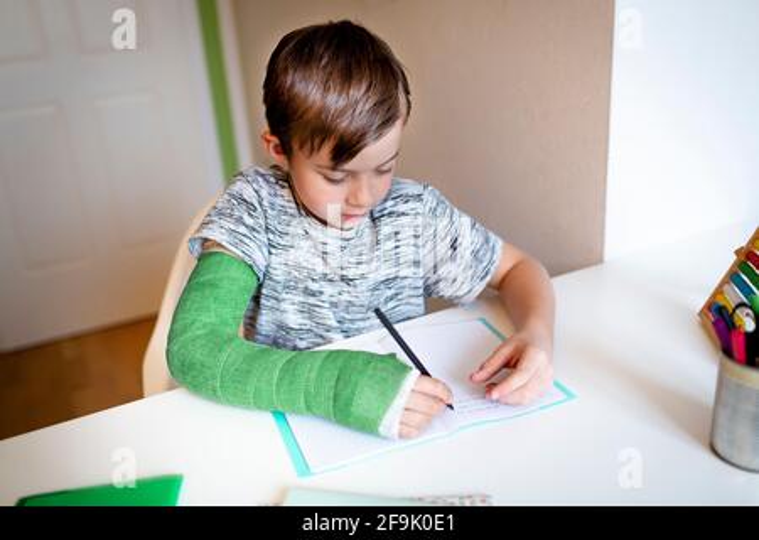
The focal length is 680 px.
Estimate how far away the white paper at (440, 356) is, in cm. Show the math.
Edge pixels: (291, 464), (564, 385)
Real size parallel to the image plane ≈ 28.7 cm
Size in pixels = √((564 - 291)² + (464 - 385)²) = 284 px
Distance = focal length × real size / size in pixels = 680 × 28.7 / 284 = 68.7 cm
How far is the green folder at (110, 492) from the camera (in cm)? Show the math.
Edge pixels: (19, 498), (179, 498)
Real size parallel to the image plane ≈ 13.8 cm
Size in pixels = 179 - 19 = 160 px
Distance = focal length × real size / size in pixels = 680 × 13.8 / 160 = 58.6 cm
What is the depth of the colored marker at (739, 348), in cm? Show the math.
Edge pixels: (737, 328), (738, 362)
Real size parallel to the image plane ≈ 2.9 cm
Size in pixels = √((738 - 737)² + (362 - 328)²) = 34 px
Distance = focal length × real size / size in pixels = 680 × 2.9 / 34 = 58.0 cm
